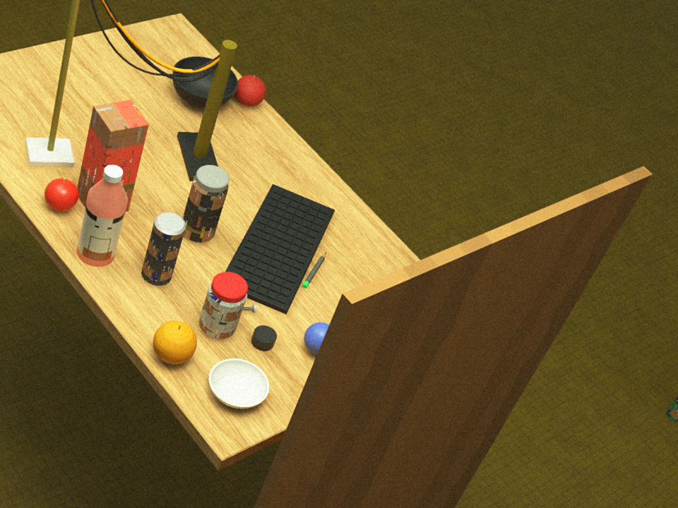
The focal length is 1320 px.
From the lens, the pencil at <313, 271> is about 8 feet away.
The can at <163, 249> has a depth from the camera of 7 feet.
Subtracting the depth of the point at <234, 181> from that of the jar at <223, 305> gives -1 foot.
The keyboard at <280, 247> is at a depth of 8 feet.
